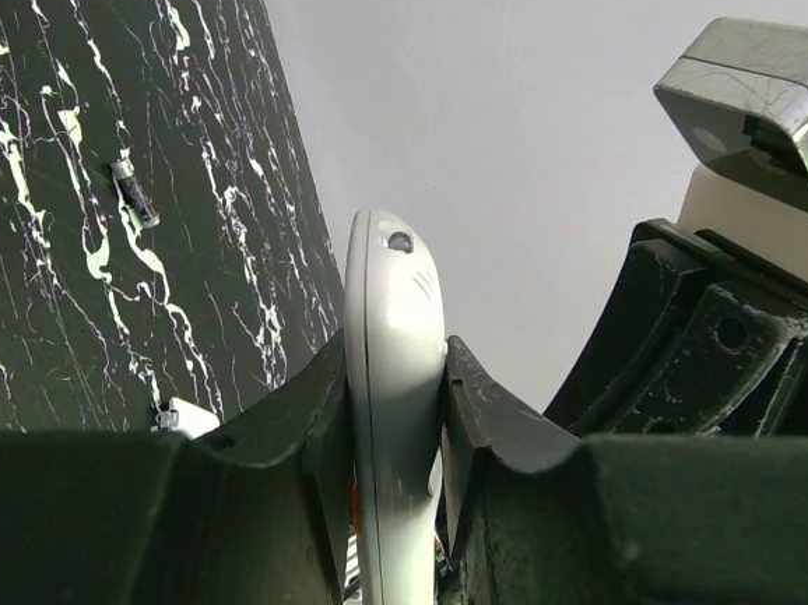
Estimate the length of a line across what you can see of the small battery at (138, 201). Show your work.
Real size ≈ 4.4 cm
Edges: (117, 160), (152, 227)
Apparent size = √((152 - 117)² + (227 - 160)²) = 76 px
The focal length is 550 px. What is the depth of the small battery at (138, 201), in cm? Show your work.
Distance from the camera = focal length · real size / apparent size = 550 · 4.4 / 76 = 31.8 cm
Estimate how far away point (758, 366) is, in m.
0.128
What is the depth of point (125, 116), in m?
0.342
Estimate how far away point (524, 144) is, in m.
0.730
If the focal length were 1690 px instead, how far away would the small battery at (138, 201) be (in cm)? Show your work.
Distance from the camera = focal length · real size / apparent size = 1690 · 4.4 / 76 = 97.8 cm
